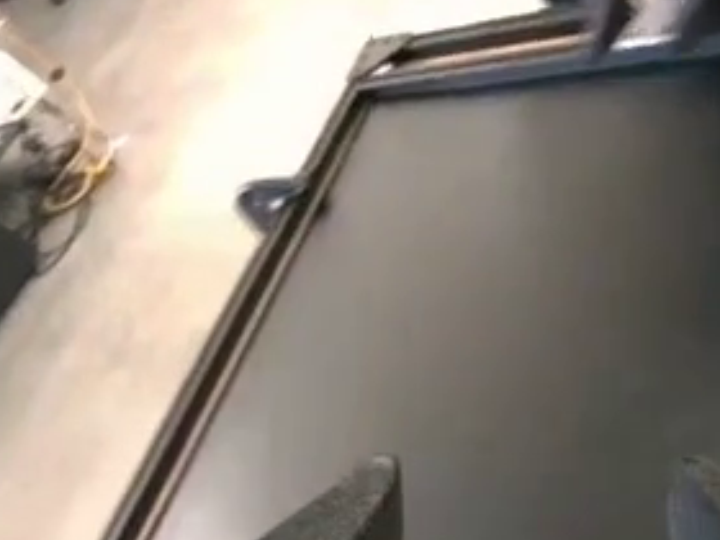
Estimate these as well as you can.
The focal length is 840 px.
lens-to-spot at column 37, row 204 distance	3.3 m
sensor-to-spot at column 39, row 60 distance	3.8 m
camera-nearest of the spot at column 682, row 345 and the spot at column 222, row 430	the spot at column 682, row 345
